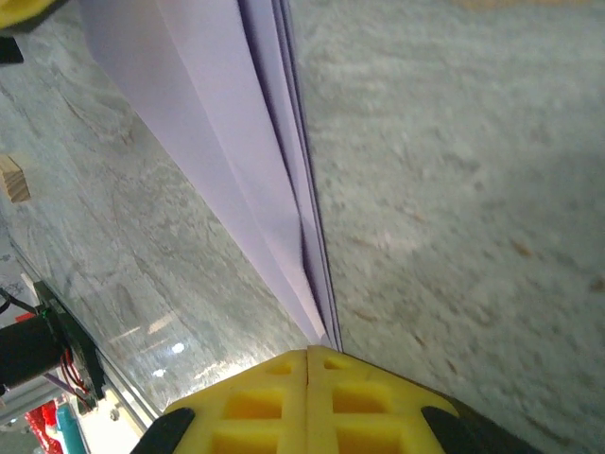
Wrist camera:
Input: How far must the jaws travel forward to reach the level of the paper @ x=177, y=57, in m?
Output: 0.041 m
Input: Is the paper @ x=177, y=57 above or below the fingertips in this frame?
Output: above
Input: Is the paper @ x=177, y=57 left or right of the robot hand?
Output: left
